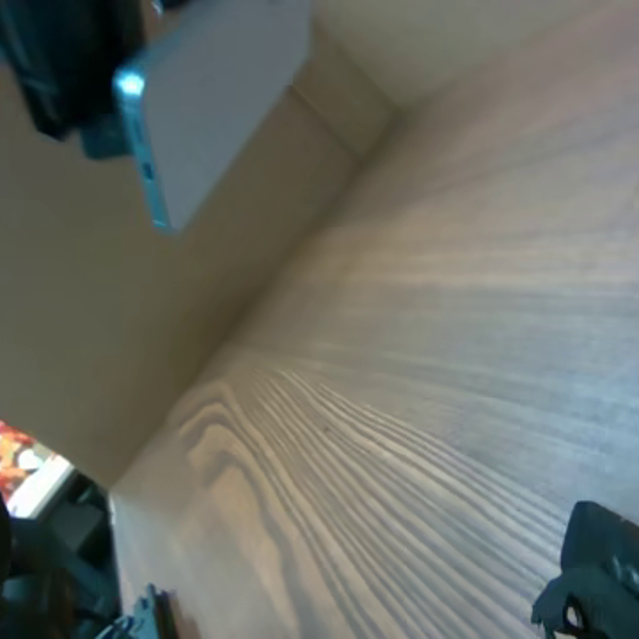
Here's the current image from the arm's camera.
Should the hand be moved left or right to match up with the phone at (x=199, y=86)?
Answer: left
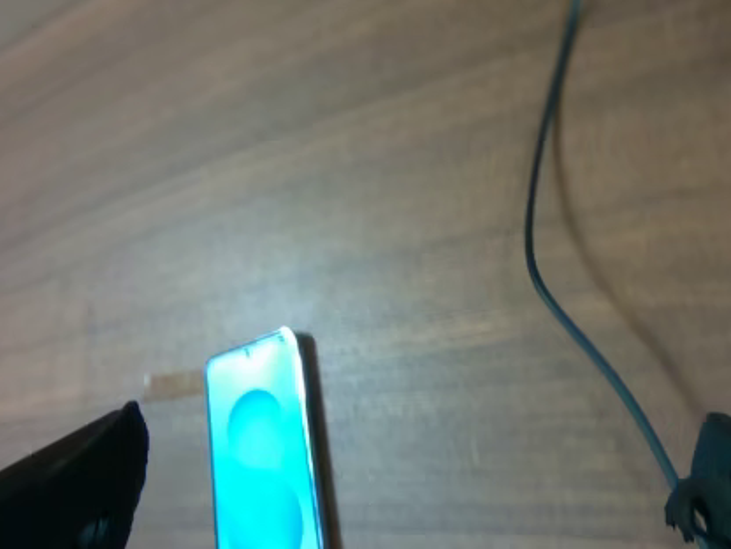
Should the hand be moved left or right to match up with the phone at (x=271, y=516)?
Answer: left
